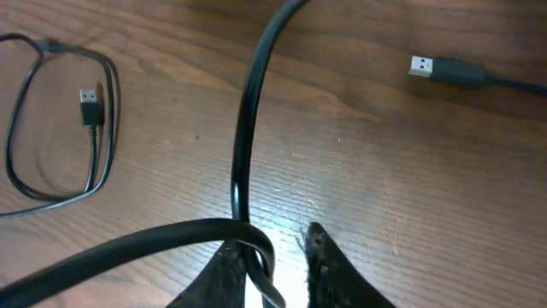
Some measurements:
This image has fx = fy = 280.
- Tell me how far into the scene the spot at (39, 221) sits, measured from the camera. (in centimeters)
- 27.8 cm.
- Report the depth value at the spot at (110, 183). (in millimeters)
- 251 mm.
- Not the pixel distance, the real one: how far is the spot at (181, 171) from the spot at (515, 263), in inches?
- 9.1 in.
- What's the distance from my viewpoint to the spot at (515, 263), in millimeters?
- 159 mm.
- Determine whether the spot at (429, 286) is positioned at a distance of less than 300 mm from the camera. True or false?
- True.
